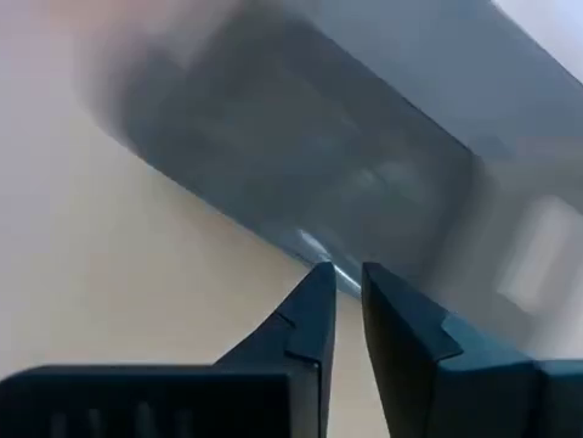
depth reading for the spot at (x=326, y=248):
9.8in
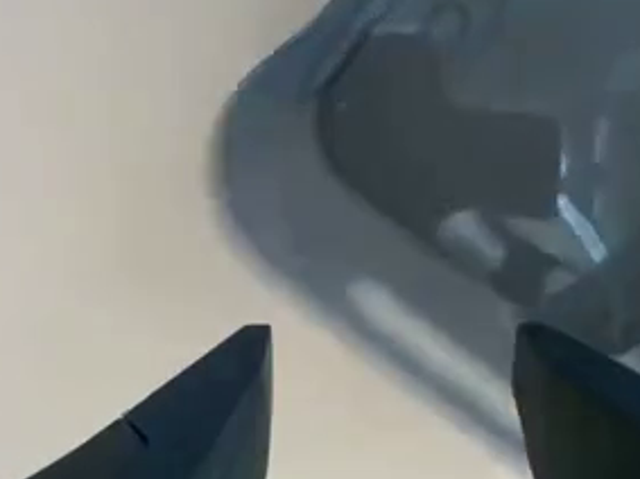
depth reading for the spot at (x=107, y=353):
9.1in
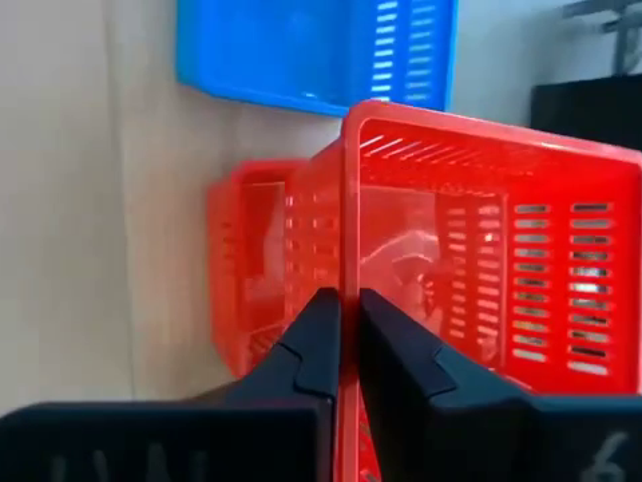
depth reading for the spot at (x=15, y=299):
11.4in
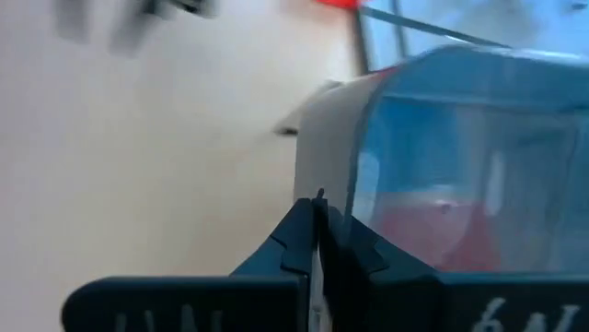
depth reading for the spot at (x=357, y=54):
24.0in
